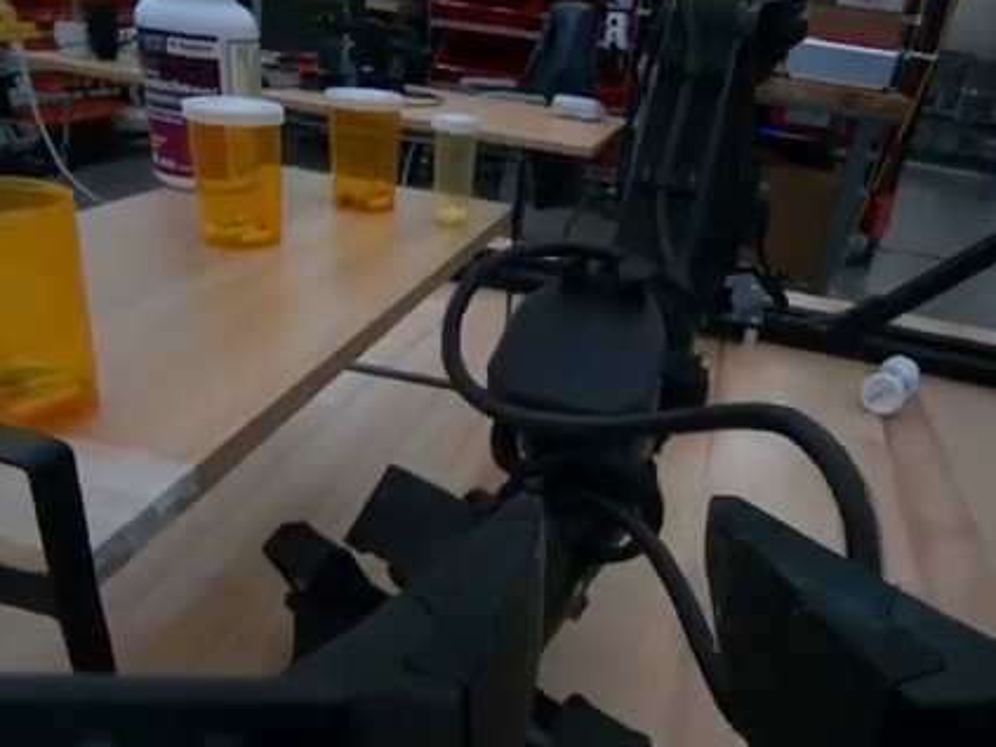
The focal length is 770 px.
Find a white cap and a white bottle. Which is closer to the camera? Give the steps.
White cap: pixel (229, 111), depth: about 34.8 cm
White bottle: pixel (198, 31), depth: about 41.8 cm
Depths: 34.8 < 41.8
Closer to the camera: white cap
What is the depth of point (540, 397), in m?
0.27
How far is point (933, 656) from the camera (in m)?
0.06
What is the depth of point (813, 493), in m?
0.53
